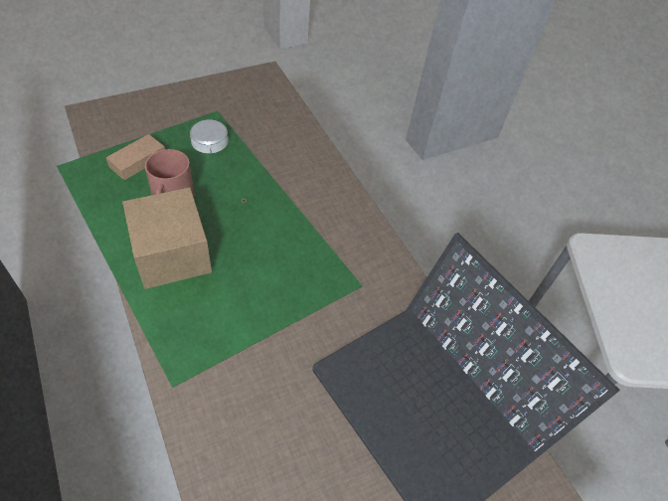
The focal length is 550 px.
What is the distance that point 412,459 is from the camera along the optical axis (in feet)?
2.806

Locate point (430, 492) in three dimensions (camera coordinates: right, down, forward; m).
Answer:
(0.145, 0.363, 0.828)

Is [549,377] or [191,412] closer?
[549,377]

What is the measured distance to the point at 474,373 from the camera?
0.931 m

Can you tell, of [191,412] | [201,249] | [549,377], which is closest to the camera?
[549,377]

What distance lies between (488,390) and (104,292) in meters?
1.353

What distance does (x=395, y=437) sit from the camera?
0.874 metres

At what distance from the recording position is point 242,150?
1.263 m

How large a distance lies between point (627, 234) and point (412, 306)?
5.049ft

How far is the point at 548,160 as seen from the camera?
7.873 feet

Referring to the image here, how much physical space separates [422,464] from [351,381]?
171 millimetres

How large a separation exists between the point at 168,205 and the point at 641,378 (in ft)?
3.605

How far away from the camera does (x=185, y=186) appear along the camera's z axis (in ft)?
3.620

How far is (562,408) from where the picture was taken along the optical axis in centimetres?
81.9

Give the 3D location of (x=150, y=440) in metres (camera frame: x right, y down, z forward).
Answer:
(-0.516, 0.536, 1.521)

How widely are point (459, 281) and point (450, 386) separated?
180mm

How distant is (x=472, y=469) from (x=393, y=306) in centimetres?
31.4

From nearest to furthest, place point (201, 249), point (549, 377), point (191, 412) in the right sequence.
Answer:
point (549, 377) → point (191, 412) → point (201, 249)

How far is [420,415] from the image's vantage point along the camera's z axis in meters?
0.900

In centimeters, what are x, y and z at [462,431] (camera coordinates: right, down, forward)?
(20.7, 29.2, 89.0)

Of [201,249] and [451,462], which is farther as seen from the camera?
[201,249]

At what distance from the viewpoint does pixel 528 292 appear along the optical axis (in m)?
1.956
